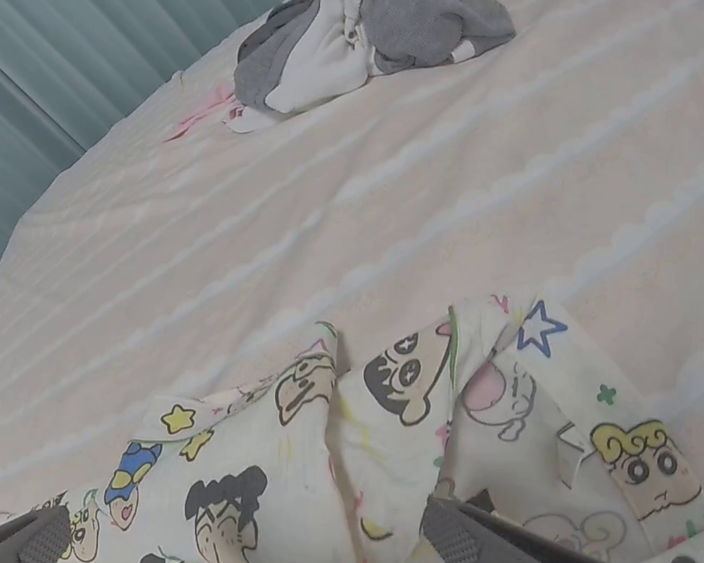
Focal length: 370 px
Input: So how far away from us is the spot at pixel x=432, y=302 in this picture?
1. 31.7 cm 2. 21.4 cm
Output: 2
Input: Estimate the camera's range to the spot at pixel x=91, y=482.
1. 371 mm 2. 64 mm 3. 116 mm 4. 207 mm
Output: 4
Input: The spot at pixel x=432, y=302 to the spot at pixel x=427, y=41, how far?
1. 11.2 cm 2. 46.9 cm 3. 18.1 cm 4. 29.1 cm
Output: 4
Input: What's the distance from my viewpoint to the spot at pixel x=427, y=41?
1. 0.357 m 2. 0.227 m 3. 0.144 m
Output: 1
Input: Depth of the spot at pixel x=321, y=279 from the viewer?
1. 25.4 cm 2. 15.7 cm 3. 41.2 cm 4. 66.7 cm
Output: 1
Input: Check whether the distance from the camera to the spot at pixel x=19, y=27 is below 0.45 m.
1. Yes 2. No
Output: 2
